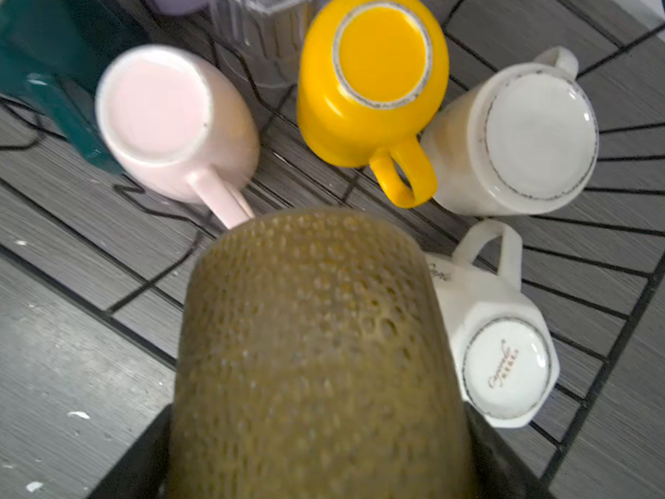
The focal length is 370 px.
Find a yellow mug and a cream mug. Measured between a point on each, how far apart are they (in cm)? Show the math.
Yellow mug: pixel (375, 63), depth ≈ 18.3 cm
Cream mug: pixel (510, 145), depth ≈ 20.7 cm
Offset in the image plane ≈ 8.7 cm
Depth offset = 20.7 - 18.3 = 2.4 cm
Straight-line distance = √(offset in the image plane² + depth offset²) = √(8.7² + 2.4²) = 9.0 cm
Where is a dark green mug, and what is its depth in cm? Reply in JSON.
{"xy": [8, 6], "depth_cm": 15.8}
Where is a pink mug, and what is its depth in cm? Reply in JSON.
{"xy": [175, 122], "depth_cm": 17.0}
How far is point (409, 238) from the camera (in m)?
0.091
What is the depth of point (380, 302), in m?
0.073
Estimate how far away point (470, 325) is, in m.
0.174
